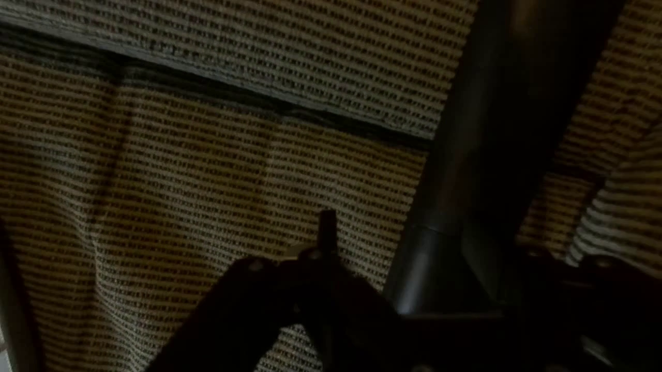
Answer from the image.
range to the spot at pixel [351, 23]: 0.174 metres
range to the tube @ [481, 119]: 0.176 metres
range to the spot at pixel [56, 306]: 0.216 metres
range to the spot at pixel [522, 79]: 0.170 metres
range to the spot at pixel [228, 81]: 0.193 metres
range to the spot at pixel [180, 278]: 0.213 metres
